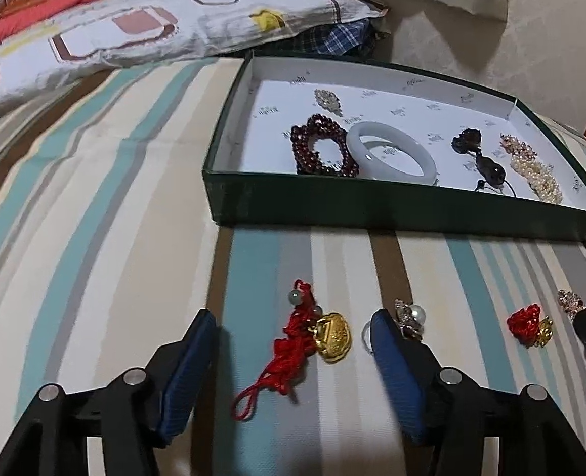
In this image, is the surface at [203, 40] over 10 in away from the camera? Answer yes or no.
Yes
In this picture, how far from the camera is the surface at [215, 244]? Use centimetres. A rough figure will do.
16 cm
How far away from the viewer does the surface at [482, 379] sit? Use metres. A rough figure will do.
0.12 m
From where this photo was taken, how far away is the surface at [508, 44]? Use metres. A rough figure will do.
0.58 m
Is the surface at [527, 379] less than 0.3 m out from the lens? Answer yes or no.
Yes
